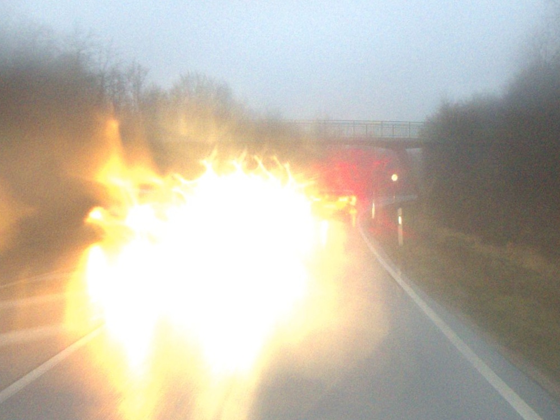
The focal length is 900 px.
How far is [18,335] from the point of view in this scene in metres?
9.48

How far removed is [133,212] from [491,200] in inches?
696

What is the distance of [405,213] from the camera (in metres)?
26.0

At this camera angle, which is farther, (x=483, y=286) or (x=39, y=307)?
(x=483, y=286)

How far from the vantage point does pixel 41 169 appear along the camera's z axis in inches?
1776

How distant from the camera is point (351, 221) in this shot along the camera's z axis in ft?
123

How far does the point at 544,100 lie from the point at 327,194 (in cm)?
1061

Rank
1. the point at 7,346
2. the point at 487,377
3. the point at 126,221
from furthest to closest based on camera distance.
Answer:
the point at 126,221 > the point at 7,346 > the point at 487,377

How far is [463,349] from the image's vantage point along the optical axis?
358 inches

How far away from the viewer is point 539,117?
1207 inches

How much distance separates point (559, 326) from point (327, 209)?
26.8 m

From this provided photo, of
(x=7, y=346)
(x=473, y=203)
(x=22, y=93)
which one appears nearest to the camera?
(x=7, y=346)

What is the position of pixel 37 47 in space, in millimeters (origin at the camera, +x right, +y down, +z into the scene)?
(-11674, -7490, 43857)

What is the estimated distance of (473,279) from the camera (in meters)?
15.5

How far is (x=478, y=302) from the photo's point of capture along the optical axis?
13071 mm

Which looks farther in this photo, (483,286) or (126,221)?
(126,221)

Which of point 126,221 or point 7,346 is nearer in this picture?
point 7,346

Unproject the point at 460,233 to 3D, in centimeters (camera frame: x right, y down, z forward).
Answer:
(640, 78, 3159)

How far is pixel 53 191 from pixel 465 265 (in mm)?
31077

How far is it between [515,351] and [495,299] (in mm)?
3808

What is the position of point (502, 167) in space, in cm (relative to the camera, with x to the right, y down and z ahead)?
(797, -143, 3193)

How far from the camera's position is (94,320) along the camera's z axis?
10.6 metres

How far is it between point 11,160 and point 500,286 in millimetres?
30725
